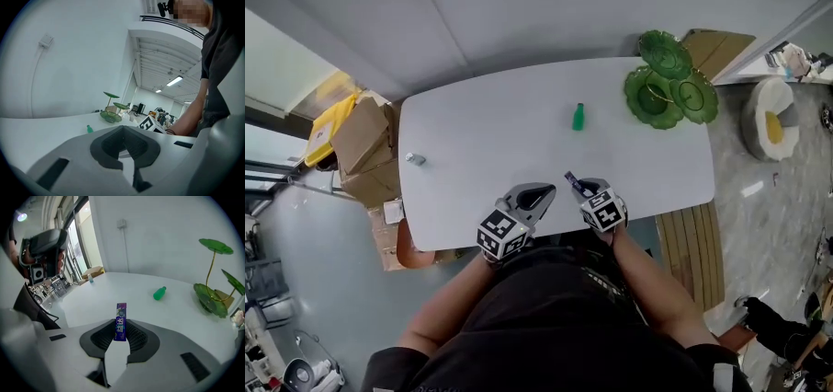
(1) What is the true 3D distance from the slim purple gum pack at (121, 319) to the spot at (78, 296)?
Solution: 42.3 centimetres
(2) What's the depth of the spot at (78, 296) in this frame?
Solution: 38.0 centimetres
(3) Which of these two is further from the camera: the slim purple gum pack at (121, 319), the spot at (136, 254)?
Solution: the spot at (136, 254)
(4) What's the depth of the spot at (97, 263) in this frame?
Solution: 131.2 centimetres
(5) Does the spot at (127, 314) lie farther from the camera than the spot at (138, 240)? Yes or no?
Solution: no
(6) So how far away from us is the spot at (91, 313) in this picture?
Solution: 24.4 centimetres
